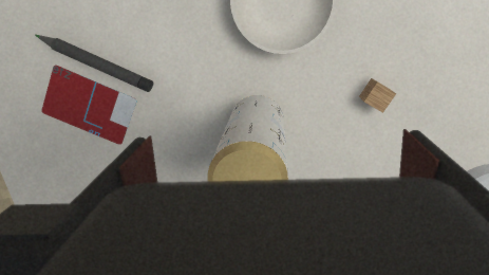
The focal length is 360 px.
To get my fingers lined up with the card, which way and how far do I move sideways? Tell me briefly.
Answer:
That's 187 mm left.
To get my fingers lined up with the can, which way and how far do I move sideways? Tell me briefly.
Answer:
That's 14 mm left.
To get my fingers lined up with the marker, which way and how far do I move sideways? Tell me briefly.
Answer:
That's 166 mm left.
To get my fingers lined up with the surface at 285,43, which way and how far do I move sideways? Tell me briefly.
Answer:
That's 10 mm right.
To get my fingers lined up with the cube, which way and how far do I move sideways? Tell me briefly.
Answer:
That's 95 mm right.
